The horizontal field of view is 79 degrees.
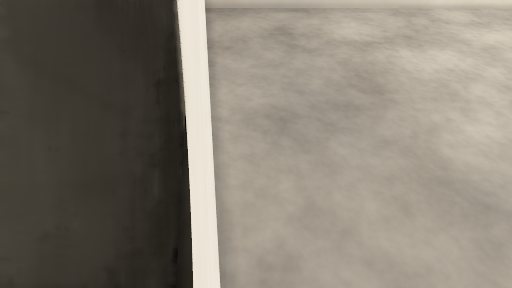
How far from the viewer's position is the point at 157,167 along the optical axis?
1.486 ft

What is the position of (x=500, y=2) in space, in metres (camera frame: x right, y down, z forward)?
(1.597, -0.924, 2.042)

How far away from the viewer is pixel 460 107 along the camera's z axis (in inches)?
43.06

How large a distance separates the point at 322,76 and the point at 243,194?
679mm

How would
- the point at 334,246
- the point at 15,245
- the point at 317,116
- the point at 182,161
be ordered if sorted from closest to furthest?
the point at 15,245, the point at 334,246, the point at 182,161, the point at 317,116

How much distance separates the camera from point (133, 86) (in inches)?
13.30

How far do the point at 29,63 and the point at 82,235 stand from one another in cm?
10.3

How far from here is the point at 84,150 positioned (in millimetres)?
200

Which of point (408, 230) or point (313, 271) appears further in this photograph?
point (408, 230)

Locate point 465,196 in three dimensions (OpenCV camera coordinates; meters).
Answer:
(0.518, 0.130, 0.773)

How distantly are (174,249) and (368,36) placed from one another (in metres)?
1.434

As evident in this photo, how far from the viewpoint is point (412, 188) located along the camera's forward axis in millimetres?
786

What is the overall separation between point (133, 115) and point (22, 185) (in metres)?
0.205

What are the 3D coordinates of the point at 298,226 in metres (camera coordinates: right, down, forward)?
(0.093, 0.180, 0.683)

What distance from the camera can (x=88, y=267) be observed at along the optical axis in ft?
0.643

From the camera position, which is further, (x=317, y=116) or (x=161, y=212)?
(x=317, y=116)

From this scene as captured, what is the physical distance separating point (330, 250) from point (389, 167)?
0.326 meters

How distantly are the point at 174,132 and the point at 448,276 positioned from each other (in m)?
0.625

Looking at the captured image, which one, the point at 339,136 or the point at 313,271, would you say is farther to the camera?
the point at 339,136

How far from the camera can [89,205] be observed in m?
0.203

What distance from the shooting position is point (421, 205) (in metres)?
0.745

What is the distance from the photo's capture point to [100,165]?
0.227 meters

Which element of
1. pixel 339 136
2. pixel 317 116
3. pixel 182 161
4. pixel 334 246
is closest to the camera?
pixel 334 246
